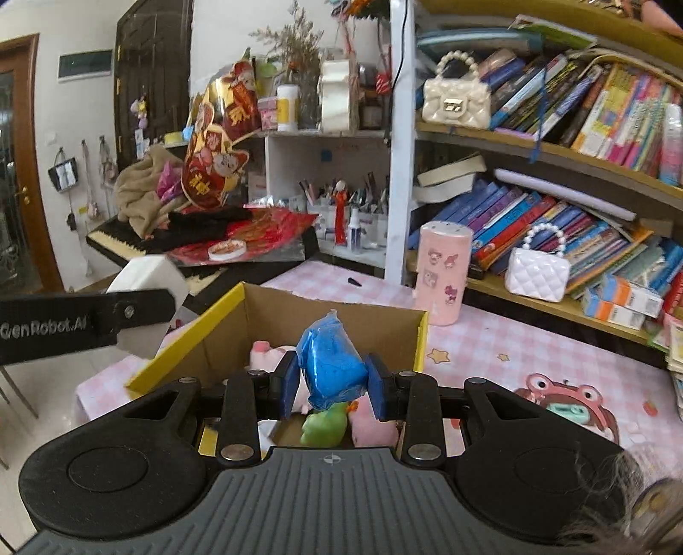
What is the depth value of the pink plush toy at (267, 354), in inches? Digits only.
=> 13.4
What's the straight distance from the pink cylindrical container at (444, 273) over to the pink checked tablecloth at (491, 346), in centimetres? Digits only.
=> 14.5
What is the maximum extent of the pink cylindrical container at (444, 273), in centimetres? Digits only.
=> 17.3
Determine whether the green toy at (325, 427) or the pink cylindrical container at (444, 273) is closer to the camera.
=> green toy
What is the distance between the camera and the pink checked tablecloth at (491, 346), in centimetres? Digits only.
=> 46.6
